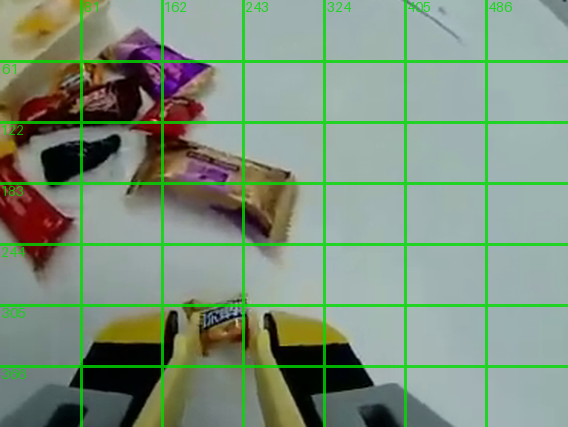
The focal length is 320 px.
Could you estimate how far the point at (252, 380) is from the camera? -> 135 millimetres
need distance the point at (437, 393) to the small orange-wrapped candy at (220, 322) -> 127 millimetres
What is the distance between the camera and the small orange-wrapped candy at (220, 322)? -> 129 millimetres
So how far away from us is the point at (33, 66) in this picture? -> 147 millimetres
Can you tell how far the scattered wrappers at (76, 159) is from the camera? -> 151 millimetres
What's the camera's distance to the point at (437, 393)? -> 143 millimetres
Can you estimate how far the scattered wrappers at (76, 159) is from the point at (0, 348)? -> 119 millimetres
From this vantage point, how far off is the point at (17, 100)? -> 154 millimetres
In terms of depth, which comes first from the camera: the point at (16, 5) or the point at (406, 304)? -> The point at (406, 304)
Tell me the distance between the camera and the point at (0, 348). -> 111 millimetres
